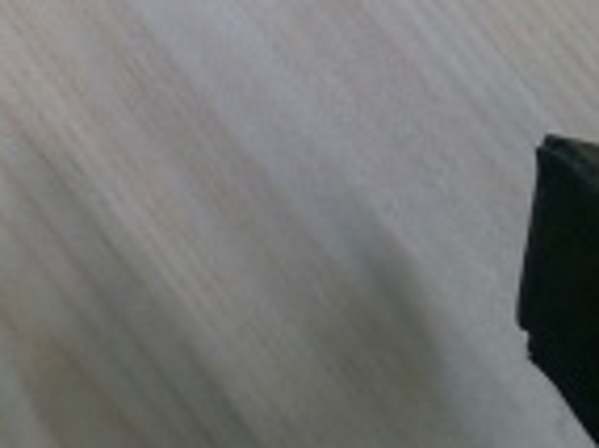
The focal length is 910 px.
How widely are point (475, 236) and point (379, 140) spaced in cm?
1.8

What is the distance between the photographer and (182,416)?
120mm

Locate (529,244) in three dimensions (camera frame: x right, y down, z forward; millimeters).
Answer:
(23, 2, 98)

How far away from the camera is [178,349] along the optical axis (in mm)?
121

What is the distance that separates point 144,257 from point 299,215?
0.072ft

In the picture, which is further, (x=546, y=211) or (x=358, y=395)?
(x=358, y=395)

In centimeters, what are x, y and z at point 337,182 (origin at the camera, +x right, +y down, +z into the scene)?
(0.5, -0.6, 12.8)

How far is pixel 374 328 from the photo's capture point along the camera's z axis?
12.6 centimetres

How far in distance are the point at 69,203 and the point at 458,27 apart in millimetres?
61

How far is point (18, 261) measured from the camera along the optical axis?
0.119 metres

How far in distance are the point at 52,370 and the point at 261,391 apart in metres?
0.027

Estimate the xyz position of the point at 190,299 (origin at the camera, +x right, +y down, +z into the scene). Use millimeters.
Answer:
(-15, 10, 122)

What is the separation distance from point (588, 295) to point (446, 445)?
0.043 meters

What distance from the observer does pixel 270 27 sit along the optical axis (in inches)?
5.11

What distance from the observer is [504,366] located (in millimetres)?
129

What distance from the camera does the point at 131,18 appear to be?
12.7 cm

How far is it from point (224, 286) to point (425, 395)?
0.030 metres

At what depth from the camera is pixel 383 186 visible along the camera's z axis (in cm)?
12.9

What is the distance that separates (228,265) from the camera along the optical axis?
0.124m

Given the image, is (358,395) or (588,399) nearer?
(588,399)

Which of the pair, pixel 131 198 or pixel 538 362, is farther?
pixel 131 198
